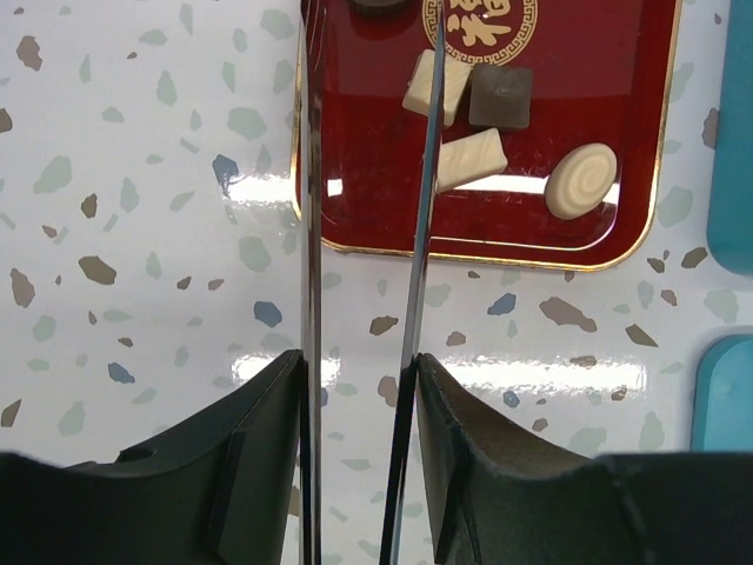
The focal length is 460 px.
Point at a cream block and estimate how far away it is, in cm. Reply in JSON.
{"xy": [474, 158], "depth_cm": 21.0}
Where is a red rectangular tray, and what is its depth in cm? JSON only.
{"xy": [600, 55], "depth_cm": 22.0}
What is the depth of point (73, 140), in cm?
23.2
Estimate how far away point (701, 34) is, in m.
0.220
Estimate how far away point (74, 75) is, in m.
0.230
